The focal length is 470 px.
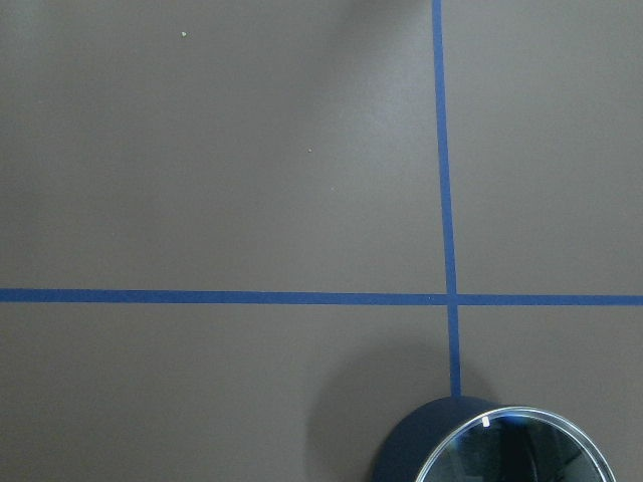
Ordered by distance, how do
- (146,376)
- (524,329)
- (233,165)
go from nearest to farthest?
(146,376)
(233,165)
(524,329)

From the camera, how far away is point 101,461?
13.58 inches

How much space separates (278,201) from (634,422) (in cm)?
40.4

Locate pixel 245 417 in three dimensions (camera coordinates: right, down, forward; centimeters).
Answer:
(-6.1, 14.0, 37.3)

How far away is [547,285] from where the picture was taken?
450 millimetres

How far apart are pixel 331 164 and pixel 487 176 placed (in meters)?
0.157

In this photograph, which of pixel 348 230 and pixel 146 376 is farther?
pixel 348 230

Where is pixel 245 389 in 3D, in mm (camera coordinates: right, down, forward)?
(-61, 118, 376)

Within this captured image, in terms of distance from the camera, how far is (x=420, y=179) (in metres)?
0.437

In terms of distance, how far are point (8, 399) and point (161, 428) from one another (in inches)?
4.34

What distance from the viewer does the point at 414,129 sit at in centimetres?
44.3

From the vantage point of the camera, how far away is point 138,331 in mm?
363

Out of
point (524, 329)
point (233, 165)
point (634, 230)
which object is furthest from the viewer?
point (634, 230)

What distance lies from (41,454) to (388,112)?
397 mm

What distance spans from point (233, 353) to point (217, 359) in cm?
1.3

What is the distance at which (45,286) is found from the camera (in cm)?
35.3

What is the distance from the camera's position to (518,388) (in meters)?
0.429

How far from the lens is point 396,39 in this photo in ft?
1.483

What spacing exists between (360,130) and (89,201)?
238 mm

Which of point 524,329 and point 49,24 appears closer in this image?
point 49,24

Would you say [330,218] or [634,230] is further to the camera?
[634,230]

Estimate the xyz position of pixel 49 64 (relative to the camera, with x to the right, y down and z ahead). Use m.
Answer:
(-0.220, -0.145, 0.377)

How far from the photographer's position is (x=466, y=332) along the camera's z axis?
1.396 feet
